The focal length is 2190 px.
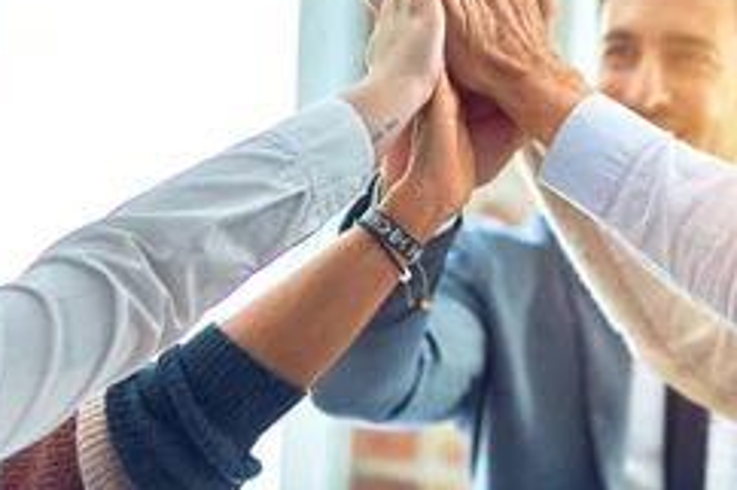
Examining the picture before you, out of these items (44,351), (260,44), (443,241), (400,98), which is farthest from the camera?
(260,44)

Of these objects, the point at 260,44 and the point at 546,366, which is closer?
the point at 546,366

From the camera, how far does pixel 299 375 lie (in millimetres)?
1553

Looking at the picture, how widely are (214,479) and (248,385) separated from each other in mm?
69

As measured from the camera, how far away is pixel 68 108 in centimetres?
276

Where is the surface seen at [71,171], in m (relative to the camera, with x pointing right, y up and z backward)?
(-0.37, 0.09, -2.76)

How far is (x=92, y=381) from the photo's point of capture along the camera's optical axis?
1.27m

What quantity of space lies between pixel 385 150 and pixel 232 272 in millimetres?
238

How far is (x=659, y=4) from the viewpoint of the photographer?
2.17 m

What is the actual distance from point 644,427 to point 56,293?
3.35 feet

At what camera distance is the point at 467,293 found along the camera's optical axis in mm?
2161

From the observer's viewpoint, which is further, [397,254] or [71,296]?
[397,254]

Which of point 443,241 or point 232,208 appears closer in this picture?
point 232,208

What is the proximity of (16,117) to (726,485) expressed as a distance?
3.60ft

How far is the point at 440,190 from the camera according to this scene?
5.35ft

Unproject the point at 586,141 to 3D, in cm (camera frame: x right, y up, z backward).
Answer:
(16, 8, -159)

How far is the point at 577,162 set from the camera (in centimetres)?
160

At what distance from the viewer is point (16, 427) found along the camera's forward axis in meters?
1.23

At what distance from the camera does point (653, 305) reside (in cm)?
175

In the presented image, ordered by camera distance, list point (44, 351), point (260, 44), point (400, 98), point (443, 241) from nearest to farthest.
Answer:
point (44, 351)
point (400, 98)
point (443, 241)
point (260, 44)

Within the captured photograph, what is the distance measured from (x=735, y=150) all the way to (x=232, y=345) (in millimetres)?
828

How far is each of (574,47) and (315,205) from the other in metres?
1.07

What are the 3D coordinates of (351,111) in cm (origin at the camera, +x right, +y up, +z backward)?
(-1, 9, -148)
